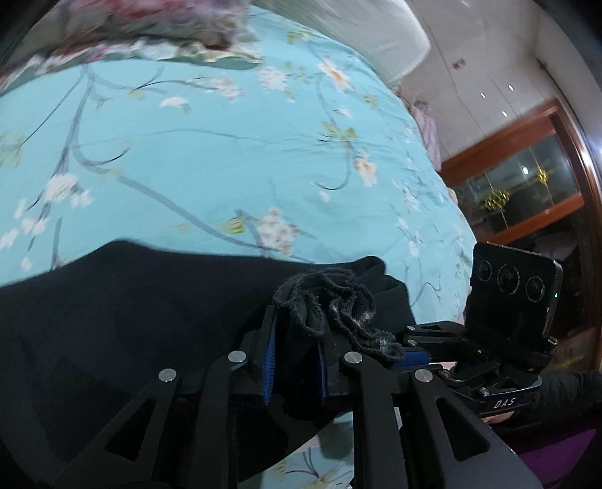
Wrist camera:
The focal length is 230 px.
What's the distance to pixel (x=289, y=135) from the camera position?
The camera is 246 mm from pixel (x=289, y=135).
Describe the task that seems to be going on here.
Someone seems to be folding or arranging dark clothing on a bed.
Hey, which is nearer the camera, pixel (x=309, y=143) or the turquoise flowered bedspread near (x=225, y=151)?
The turquoise flowered bedspread near (x=225, y=151), by the look of it.
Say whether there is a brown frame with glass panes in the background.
Yes, there is.
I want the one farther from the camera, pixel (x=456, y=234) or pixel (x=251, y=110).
That would be pixel (x=456, y=234).
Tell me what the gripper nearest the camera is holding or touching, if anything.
It is holding a bunched-up piece of dark grey fabric.
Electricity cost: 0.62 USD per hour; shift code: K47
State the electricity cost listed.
0.62 USD per hour
